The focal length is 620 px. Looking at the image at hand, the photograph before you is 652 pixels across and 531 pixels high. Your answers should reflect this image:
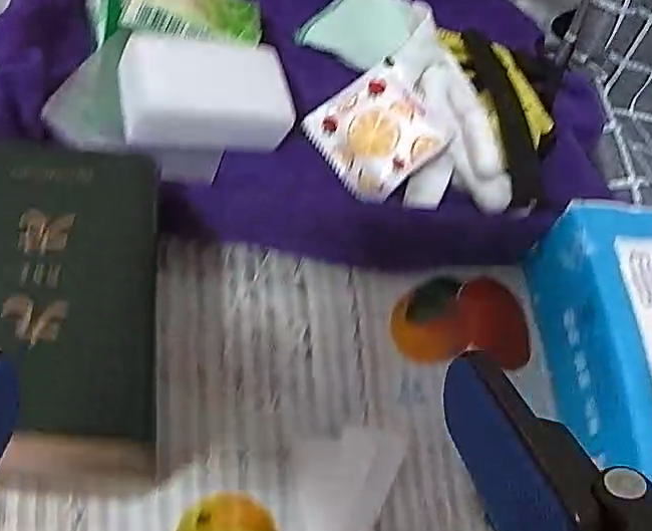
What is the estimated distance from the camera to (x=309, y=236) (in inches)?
11.14

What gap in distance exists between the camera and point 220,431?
245mm

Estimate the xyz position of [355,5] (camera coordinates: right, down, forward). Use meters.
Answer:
(0.023, -0.166, 0.374)

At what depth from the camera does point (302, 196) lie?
0.885 ft

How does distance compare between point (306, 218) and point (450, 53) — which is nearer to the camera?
point (306, 218)

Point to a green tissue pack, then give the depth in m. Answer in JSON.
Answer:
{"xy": [190, 12], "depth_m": 0.298}

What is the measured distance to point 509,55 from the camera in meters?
0.388

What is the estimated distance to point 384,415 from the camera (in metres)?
0.273

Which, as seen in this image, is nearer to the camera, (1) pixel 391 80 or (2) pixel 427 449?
(2) pixel 427 449

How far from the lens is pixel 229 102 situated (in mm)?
281

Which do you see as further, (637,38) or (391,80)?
(637,38)

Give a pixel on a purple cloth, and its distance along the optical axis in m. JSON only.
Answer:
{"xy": [295, 218], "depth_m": 0.273}

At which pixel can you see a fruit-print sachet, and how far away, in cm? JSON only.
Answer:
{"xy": [375, 138], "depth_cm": 31.9}

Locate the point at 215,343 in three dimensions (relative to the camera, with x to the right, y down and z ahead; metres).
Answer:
(-0.047, 0.034, 0.262)

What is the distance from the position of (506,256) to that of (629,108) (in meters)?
0.227

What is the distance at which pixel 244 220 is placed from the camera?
269mm

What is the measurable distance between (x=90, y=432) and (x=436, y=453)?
0.163 m

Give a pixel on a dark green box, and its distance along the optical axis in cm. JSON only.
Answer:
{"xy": [44, 298], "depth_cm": 18.2}

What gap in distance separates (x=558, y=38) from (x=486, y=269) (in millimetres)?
241

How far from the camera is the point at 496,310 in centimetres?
32.2

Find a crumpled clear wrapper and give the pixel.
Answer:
[339,515]

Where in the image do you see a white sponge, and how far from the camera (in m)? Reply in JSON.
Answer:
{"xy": [205, 97], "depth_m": 0.275}

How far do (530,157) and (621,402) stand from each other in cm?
14.8
